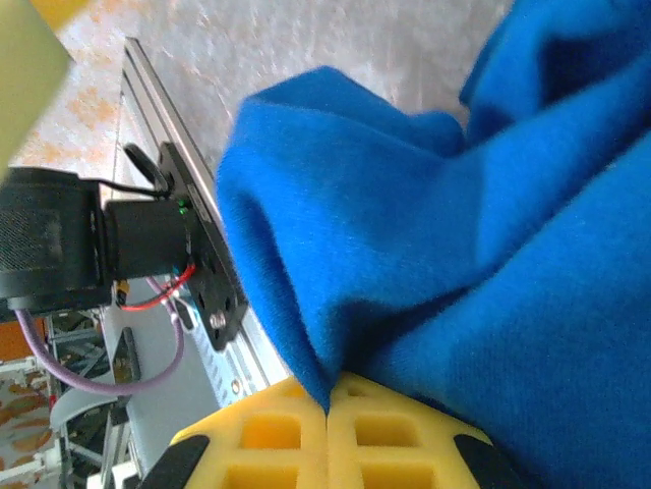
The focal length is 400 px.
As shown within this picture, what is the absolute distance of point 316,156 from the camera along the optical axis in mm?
72

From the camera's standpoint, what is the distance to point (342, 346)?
0.250ft

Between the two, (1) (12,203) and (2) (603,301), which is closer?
(2) (603,301)

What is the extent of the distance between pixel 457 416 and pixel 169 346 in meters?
0.419

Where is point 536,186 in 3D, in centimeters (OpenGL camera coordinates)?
(4.1, 1.1, -7.8)

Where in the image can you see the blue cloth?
(457, 203)

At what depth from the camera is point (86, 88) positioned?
1.635 feet

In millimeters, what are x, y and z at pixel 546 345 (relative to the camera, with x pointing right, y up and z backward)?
(39, -19, -71)

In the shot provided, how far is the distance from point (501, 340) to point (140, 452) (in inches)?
27.54

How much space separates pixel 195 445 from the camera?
0.061m

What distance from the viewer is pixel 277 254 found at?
0.075 m

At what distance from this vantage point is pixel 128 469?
682 millimetres

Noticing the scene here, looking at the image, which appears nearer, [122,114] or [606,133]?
[606,133]

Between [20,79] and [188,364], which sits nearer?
[20,79]

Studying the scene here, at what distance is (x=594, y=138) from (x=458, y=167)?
0.084ft

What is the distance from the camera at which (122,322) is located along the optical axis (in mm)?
615

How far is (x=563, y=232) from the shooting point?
0.072 m

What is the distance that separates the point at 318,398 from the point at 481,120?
0.079 metres
